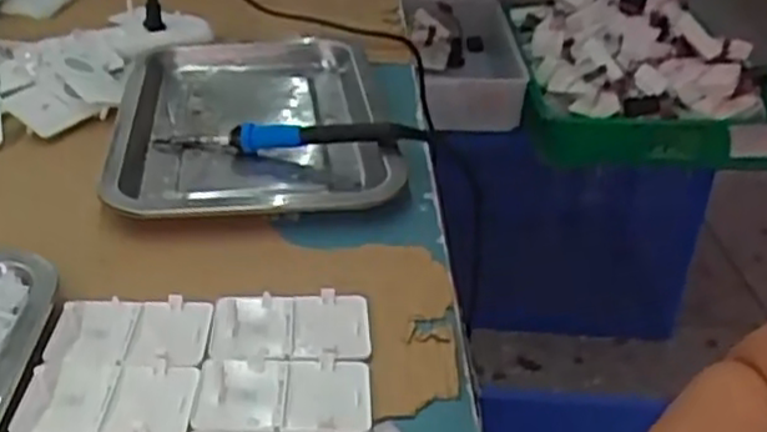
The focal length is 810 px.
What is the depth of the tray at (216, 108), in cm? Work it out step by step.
Opposite edges: (100, 182), (408, 170)
Physical span ≈ 25.3 cm
Span in pixels = √((408 − 100)² + (182 − 170)²) = 308 px
Distance = focal length × physical span / span in pixels = 810 × 25.3 / 308 = 66.5 cm
